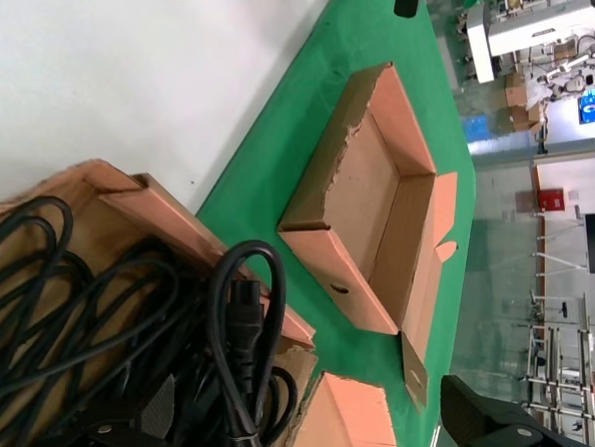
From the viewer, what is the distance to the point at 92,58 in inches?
9.55

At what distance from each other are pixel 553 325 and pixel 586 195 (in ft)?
6.43

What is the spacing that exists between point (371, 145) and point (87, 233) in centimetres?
37.8

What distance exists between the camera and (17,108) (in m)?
0.21

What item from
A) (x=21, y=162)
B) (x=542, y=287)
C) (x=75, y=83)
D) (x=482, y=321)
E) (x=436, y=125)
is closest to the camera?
(x=21, y=162)

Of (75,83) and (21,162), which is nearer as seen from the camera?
(21,162)

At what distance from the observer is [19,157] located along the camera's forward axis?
0.21 metres

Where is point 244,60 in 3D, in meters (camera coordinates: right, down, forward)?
(-0.047, -0.146, 0.352)

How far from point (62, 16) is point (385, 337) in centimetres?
46.6

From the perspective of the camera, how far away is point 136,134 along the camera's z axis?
0.863 ft

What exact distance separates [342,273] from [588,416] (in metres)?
4.79

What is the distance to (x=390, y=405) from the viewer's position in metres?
0.51

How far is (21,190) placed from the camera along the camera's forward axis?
0.679 feet

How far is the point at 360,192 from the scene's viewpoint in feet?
1.59

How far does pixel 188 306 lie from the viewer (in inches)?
9.08

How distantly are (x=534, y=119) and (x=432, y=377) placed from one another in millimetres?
5497

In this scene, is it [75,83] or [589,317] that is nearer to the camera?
[75,83]

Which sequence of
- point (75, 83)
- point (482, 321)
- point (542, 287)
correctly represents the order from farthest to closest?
point (542, 287), point (482, 321), point (75, 83)

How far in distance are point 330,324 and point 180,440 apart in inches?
8.35

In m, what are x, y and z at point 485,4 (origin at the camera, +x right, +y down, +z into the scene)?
(1.884, -2.195, 3.917)

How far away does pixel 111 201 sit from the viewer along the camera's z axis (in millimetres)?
226

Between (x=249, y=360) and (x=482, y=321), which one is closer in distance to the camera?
(x=249, y=360)

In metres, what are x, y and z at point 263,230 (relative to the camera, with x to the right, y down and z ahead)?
(-0.029, 0.006, 0.343)
